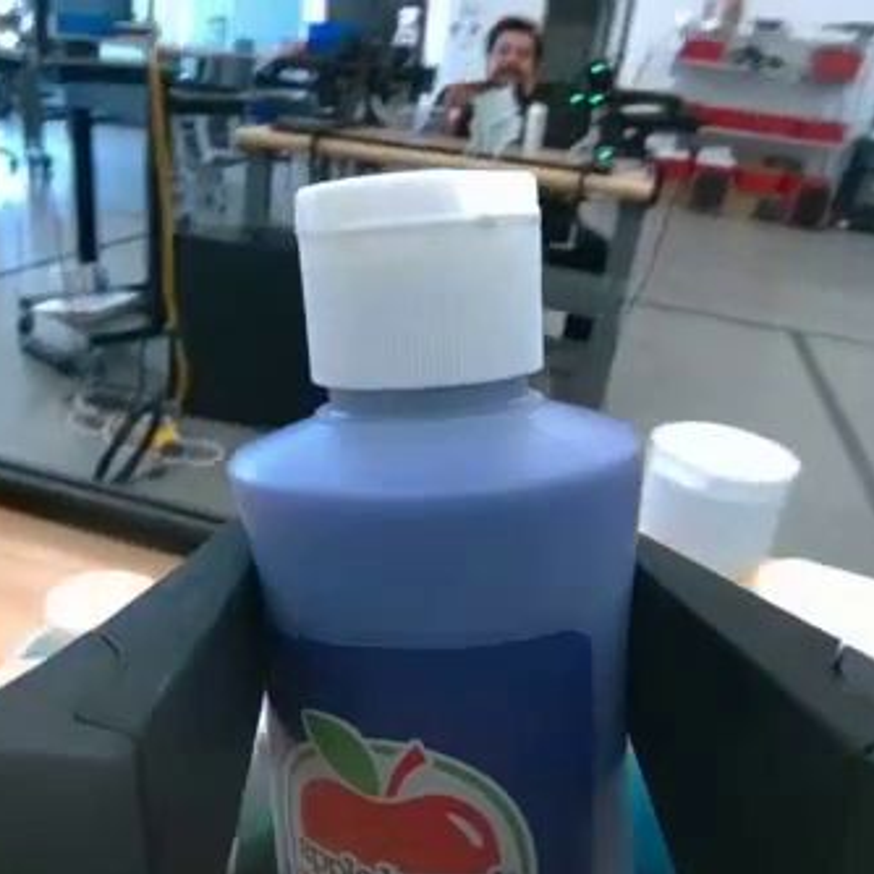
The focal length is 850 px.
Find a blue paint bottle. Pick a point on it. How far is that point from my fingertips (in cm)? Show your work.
Where the fingertips would meet: at (458, 618), depth ≈ 10.9 cm
Blue paint bottle: at (435, 603), depth ≈ 8.4 cm
Forward = object depth - fingertip depth = 8.4 - 10.9 = -2.5 cm
Right of the fingertips ≈ -0.5 cm
Down from the fingertips ≈ -0.6 cm
Distance = sqrt(forward^2 + right^2 + down^2) = sqrt((-2.5)^2 + (-0.5)^2 + (-0.6)^2) = 2.6 cm
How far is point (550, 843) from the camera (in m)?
0.09
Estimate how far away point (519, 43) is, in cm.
281.4
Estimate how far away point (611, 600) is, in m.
0.09
